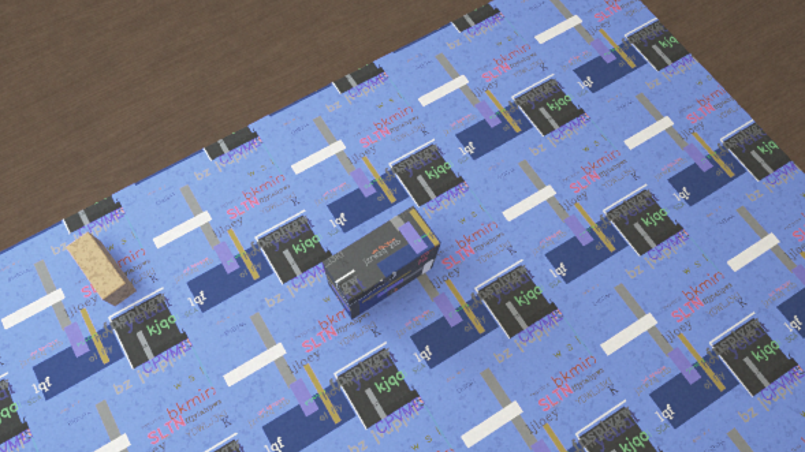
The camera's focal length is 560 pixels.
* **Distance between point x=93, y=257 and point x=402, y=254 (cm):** 28.2
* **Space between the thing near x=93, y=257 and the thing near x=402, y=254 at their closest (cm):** 18.0
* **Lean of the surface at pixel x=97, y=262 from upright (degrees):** 89
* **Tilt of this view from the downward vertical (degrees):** 22
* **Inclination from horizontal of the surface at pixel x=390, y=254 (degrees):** 0
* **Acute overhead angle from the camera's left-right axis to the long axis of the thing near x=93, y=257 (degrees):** 49
